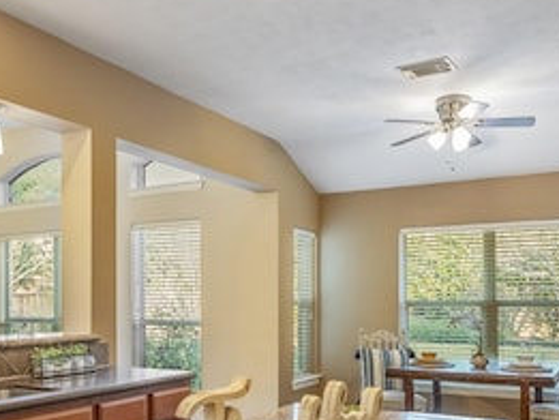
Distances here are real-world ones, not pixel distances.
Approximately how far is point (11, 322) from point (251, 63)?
4.37 m

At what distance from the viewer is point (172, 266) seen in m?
6.19

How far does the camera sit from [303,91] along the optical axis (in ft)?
14.8

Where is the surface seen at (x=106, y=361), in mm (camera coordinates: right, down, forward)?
(-1030, 895, 3594)

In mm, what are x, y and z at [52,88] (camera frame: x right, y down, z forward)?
(-1247, -647, 3472)

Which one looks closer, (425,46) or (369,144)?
(425,46)

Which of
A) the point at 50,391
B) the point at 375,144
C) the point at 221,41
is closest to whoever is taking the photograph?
the point at 50,391

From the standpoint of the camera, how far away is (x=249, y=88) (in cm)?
445

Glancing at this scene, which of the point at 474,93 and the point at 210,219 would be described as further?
the point at 210,219

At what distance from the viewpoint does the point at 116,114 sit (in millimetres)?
3920

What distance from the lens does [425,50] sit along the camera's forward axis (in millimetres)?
3811

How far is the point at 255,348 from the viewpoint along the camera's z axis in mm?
5575

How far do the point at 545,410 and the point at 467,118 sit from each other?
7.47 feet

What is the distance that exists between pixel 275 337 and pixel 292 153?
1.72 metres

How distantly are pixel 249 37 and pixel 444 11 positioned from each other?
3.33ft

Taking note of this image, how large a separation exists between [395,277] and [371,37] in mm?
3125

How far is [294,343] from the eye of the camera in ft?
19.2

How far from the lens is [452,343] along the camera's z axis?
19.7 feet

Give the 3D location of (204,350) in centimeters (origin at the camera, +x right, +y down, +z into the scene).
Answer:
(-72, 134, 585)

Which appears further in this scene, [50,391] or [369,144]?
[369,144]

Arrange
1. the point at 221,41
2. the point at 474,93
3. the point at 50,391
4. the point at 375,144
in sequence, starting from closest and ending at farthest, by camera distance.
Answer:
the point at 50,391, the point at 221,41, the point at 474,93, the point at 375,144

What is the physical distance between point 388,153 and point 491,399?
2397 mm

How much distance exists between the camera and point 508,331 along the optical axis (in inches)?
229
